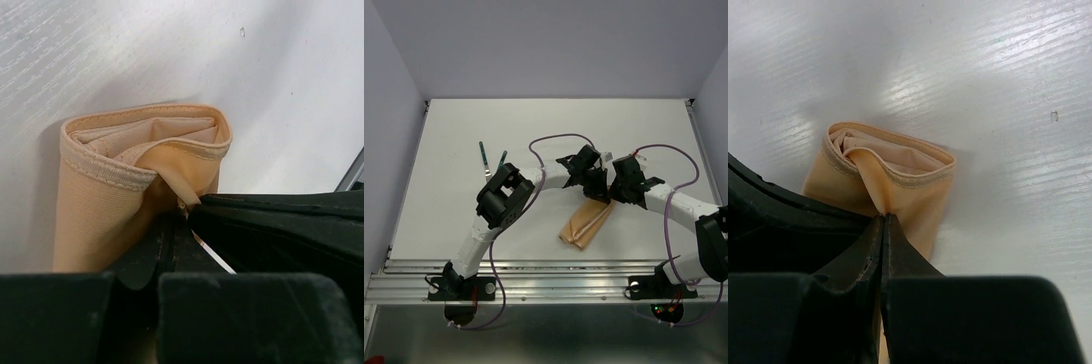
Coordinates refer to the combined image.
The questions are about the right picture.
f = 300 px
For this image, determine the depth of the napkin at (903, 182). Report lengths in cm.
Depth: 14.2 centimetres.

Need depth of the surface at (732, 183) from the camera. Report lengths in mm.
Its depth is about 92 millimetres.

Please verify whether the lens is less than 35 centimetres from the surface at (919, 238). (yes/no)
yes

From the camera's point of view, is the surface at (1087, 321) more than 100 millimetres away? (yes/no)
yes

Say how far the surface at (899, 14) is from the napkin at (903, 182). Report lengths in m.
It's about 0.082 metres.

